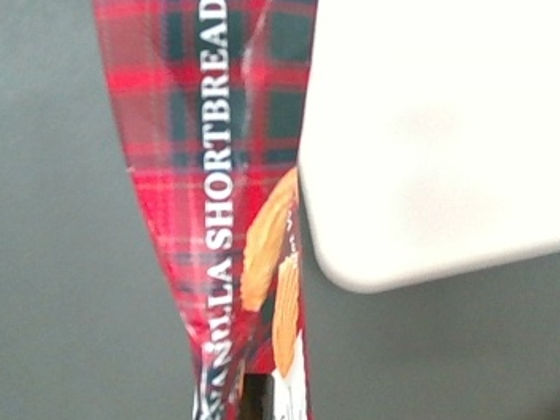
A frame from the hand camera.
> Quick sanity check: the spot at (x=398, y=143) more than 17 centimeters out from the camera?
Yes.
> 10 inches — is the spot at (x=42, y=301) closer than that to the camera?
No.
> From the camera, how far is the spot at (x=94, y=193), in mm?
371 millimeters.
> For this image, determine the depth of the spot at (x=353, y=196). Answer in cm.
38.2 centimeters.
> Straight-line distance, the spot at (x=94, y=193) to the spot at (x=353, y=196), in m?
0.158 meters.
